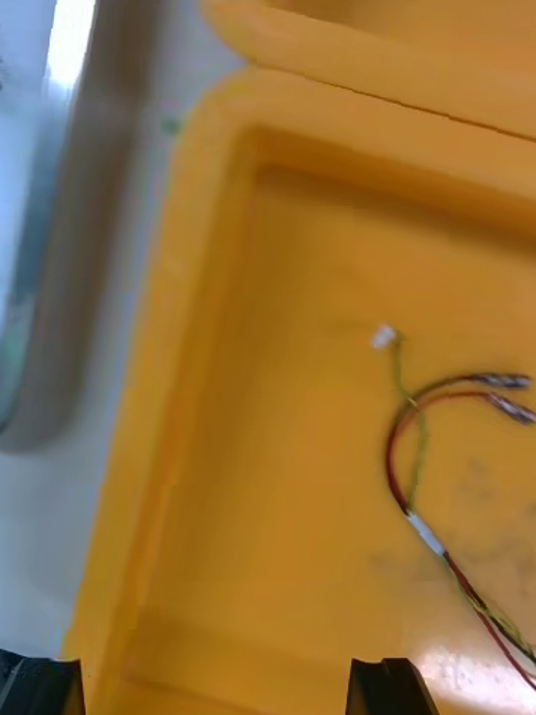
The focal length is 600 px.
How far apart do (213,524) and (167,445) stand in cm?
6.4

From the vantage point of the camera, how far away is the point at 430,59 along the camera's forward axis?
6.83 inches

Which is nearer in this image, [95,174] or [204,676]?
[95,174]

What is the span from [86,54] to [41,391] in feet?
0.471

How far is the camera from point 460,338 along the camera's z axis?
254mm

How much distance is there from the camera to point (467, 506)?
0.886 ft

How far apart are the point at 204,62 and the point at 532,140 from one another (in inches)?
5.04

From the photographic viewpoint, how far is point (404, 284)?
25.0 cm

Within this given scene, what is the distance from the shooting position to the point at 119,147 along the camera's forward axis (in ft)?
0.804

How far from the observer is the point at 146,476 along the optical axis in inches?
8.07

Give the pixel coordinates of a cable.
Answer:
(431, 538)

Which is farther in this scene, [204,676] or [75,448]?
[204,676]

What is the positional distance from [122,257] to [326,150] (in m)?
0.107

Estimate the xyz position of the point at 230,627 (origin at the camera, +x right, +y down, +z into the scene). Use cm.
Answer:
(-1.9, 13.6, 29.1)

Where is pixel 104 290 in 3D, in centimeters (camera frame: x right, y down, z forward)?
(-7.2, -2.9, 25.9)

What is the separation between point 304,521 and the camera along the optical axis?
275 millimetres

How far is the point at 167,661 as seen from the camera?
29.7 cm

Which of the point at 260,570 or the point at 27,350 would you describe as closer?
the point at 27,350
